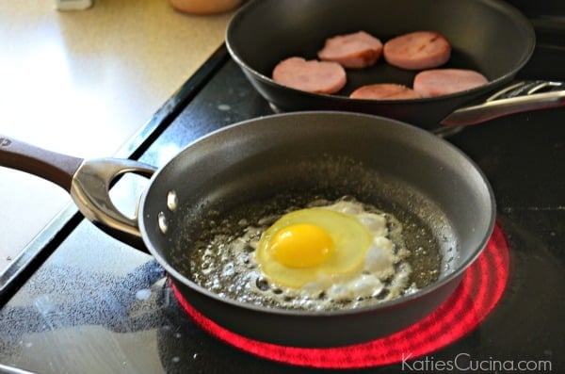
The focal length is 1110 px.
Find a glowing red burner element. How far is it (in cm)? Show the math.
Location: (401, 342)
Opposite edges: (206, 331), (503, 291)
Apparent size = √((503 - 206)² + (331 - 291)²) = 300 px
True size ≈ 17.5 cm
Distance from the camera = focal length × true size / apparent size = 1110 × 17.5 / 300 = 64.8 cm
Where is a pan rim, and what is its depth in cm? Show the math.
Location: (336, 311)
Opposite edges: (141, 235), (494, 218)
Apparent size = √((494 - 141)² + (235 - 218)²) = 353 px
True size ≈ 19.2 cm
Distance from the camera = focal length × true size / apparent size = 1110 × 19.2 / 353 = 60.4 cm
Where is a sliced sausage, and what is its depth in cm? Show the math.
Location: (384, 92)
Opposite edges: (351, 92), (421, 96)
Apparent size = √((421 - 351)² + (96 - 92)²) = 70 px
True size ≈ 5.2 cm
Distance from the camera = focal length × true size / apparent size = 1110 × 5.2 / 70 = 82.5 cm
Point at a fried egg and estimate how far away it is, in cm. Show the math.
Location: (312, 258)
Opposite edges: (191, 269), (408, 251)
Apparent size = √((408 - 191)² + (269 - 251)²) = 218 px
True size ≈ 13.3 cm
Distance from the camera = focal length × true size / apparent size = 1110 × 13.3 / 218 = 67.7 cm
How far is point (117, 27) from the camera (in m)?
1.033
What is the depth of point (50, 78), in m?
0.945
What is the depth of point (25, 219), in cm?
76.3
